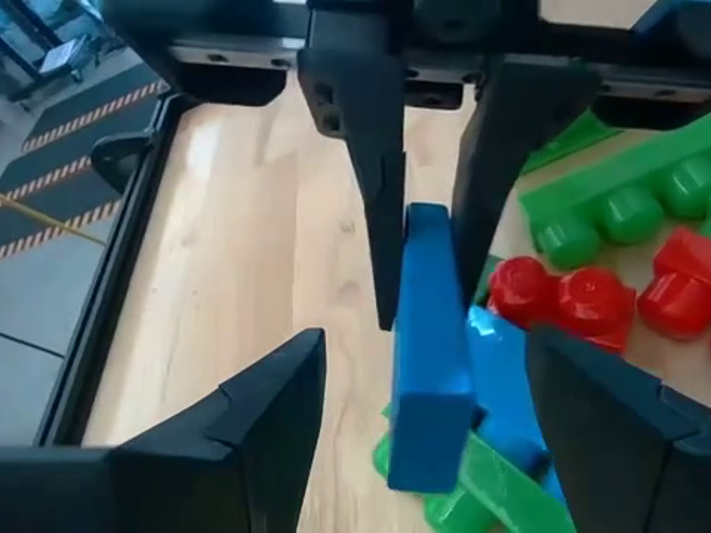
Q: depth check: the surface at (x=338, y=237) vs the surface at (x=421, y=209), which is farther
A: the surface at (x=338, y=237)
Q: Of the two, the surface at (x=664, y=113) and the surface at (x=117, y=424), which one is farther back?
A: the surface at (x=117, y=424)
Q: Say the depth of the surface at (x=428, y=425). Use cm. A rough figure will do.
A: about 9 centimeters
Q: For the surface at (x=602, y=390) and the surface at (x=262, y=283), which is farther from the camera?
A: the surface at (x=262, y=283)
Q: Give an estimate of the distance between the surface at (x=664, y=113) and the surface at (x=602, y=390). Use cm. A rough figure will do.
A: about 14 centimeters
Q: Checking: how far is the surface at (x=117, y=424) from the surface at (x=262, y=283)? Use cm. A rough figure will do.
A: about 13 centimeters
